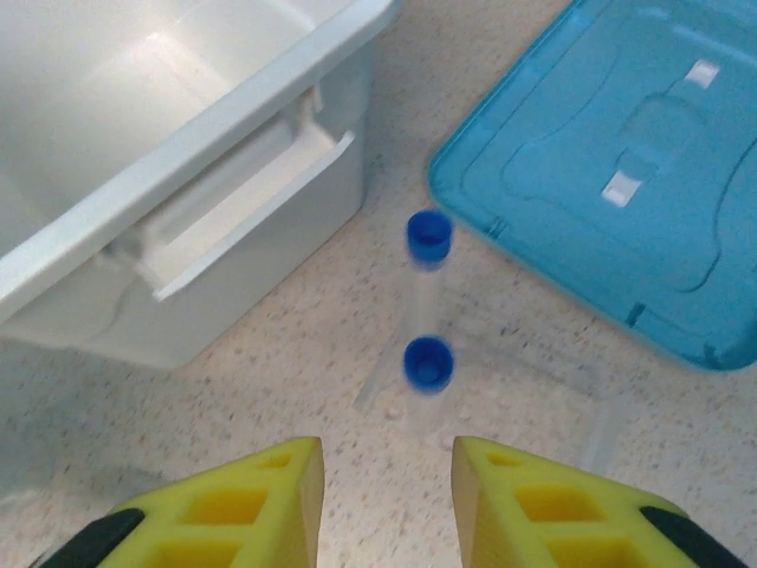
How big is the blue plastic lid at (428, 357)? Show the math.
Real size ≈ 1.6 cm
Opposite edges: (428, 336), (428, 393)
Apparent size = 393 − 336 = 57 px
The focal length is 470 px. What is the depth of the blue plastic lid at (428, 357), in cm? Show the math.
Distance from the camera = focal length × real size ÷ apparent size = 470 × 1.6 ÷ 57 = 13.2 cm
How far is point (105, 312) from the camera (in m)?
0.195
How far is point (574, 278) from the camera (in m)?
0.310
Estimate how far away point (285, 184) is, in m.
0.188
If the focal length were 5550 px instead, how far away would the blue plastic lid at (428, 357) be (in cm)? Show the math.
Distance from the camera = focal length × real size ÷ apparent size = 5550 × 1.6 ÷ 57 = 155.8 cm
